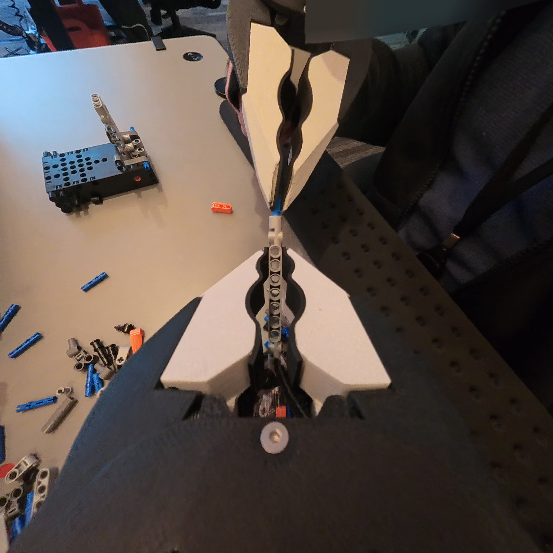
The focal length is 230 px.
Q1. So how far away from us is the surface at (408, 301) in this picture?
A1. 21.8 centimeters or so.

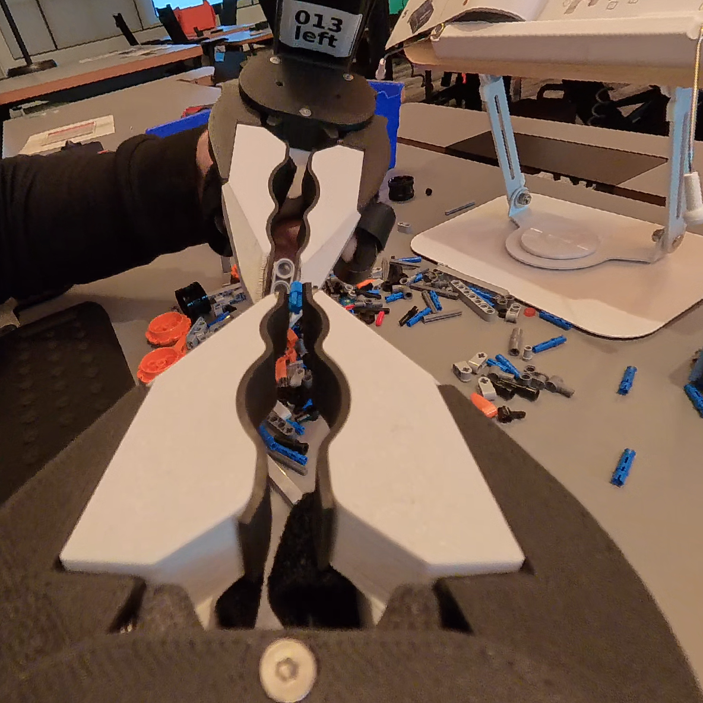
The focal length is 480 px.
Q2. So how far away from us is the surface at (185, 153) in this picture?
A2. 33.6 centimeters or so.

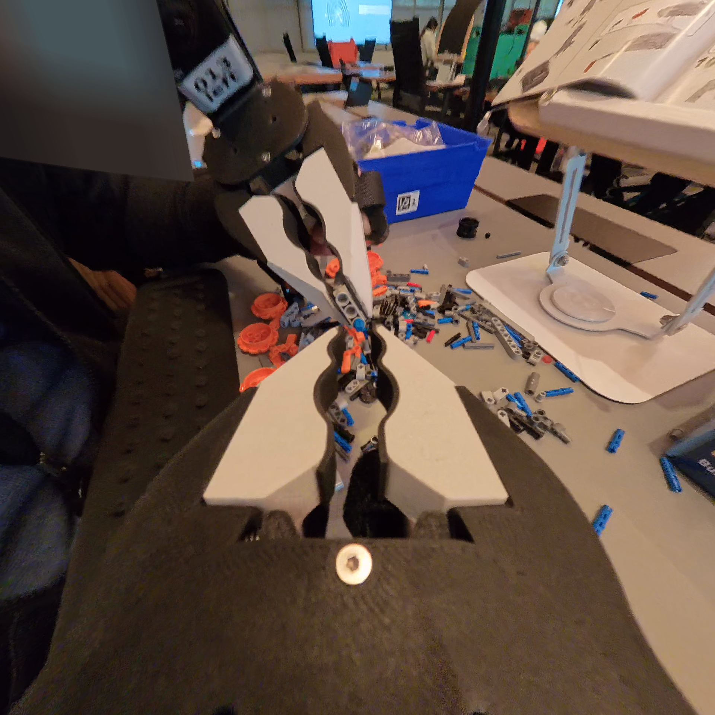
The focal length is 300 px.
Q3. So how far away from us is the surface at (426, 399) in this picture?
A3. 8.9 centimeters or so.

